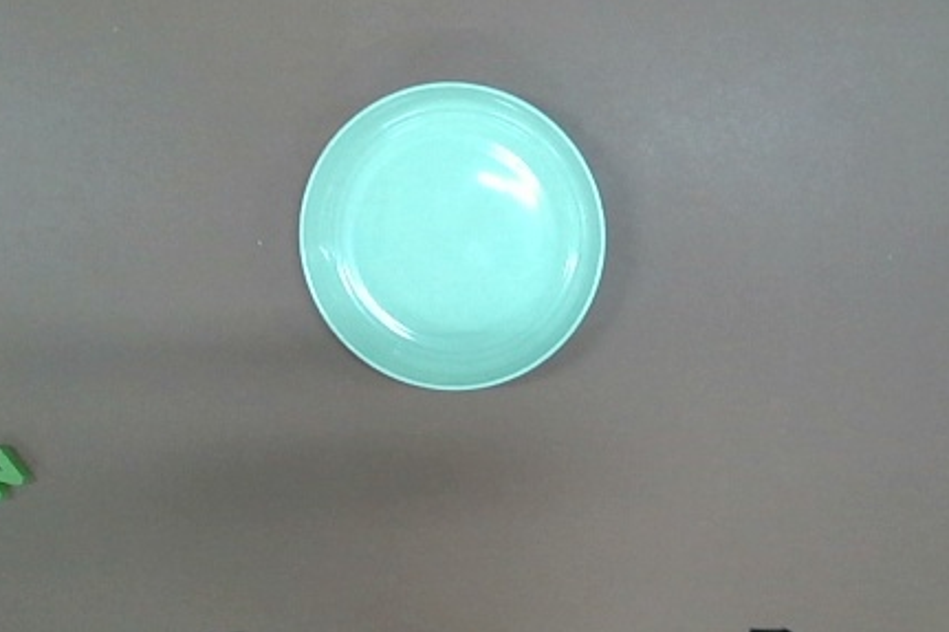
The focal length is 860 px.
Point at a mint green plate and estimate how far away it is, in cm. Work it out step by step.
Pixel: (452, 227)
Edge pixels: (300, 235), (604, 235)
Size in the image = 604 - 300 = 304 px
Physical size ≈ 19.7 cm
Depth = focal length × physical size / size in the image = 860 × 19.7 / 304 = 55.7 cm
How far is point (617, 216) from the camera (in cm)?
57.1
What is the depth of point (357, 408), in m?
0.59
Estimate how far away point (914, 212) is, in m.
0.57
